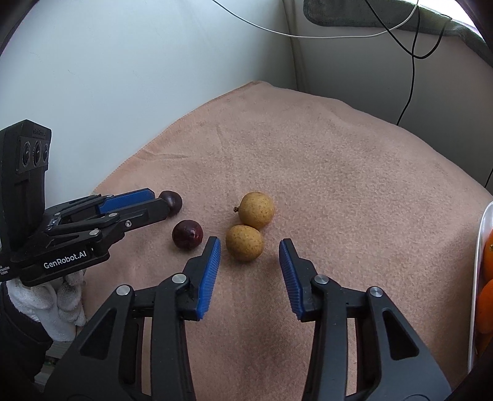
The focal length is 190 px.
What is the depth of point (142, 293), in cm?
6.7
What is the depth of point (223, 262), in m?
0.131
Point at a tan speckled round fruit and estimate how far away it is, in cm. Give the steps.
Location: (243, 240)
Edge pixels: (226, 243), (263, 243)
Size in pixels = 263 - 226 = 37 px
Actual size ≈ 2.5 cm
Distance from the camera = focal length * actual size / size in pixels = 190 * 2.5 / 37 = 12.8 cm
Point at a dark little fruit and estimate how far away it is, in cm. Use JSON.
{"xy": [187, 234], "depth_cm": 13.4}
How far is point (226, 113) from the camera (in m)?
0.263
